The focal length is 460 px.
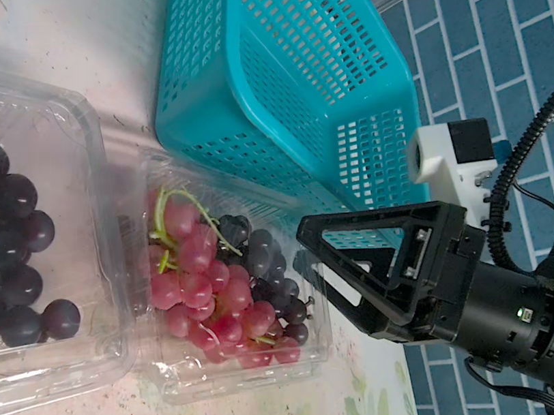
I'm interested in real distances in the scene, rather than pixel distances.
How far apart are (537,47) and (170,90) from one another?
21.72 inches

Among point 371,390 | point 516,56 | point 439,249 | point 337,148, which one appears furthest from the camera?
point 516,56

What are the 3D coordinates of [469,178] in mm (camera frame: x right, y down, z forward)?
(117, -14, 312)

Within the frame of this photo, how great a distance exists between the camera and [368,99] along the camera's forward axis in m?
0.60

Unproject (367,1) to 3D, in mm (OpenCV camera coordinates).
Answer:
(86, -196, 518)

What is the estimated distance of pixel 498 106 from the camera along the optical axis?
70.2 cm

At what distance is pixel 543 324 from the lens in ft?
0.92

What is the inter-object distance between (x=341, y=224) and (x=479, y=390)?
0.54m

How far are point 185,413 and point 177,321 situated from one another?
7.5 cm

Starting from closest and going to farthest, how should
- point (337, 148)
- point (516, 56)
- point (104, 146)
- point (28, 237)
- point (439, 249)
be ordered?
point (28, 237)
point (439, 249)
point (104, 146)
point (337, 148)
point (516, 56)

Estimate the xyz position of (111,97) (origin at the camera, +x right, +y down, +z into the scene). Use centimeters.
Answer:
(-11.9, -7.1, 31.8)

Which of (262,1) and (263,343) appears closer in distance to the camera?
(263,343)

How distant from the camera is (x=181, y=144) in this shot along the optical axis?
13.34 inches

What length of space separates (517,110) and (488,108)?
3.5cm

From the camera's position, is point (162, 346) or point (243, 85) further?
point (162, 346)

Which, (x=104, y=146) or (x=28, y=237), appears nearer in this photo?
(x=28, y=237)

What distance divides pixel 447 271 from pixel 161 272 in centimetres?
16.0

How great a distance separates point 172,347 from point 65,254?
98 mm

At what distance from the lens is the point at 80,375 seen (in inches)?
9.49

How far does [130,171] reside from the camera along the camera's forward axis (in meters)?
0.32

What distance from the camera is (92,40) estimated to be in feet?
1.04

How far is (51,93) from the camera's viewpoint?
27.6 centimetres

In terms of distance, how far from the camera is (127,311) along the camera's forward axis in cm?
28.2
